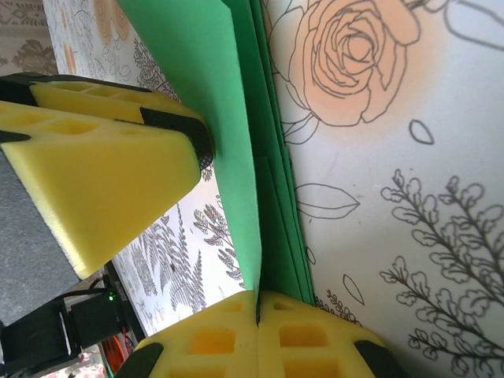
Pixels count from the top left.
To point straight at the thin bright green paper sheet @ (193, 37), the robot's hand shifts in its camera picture up.
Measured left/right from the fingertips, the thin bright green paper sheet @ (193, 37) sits 1.7 centimeters left.
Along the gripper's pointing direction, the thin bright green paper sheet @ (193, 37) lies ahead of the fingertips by 2.1 centimeters.
